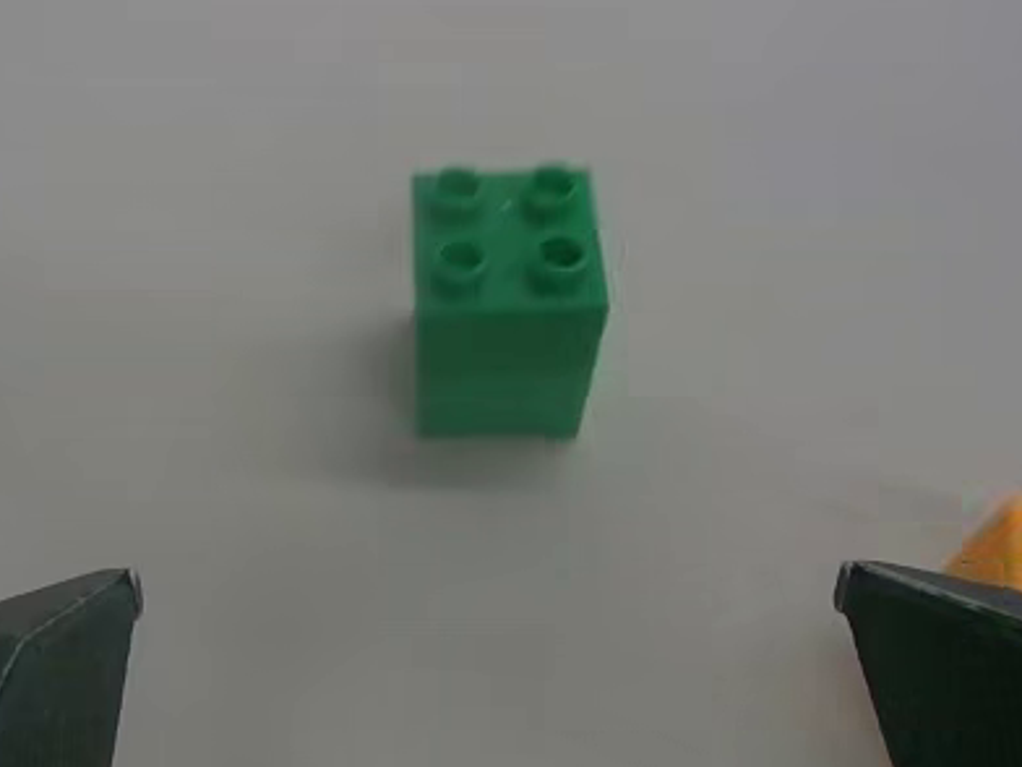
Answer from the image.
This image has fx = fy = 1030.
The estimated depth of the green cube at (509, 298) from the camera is fifteen centimetres.
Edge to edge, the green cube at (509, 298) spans three centimetres.
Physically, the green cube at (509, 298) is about four centimetres in length.
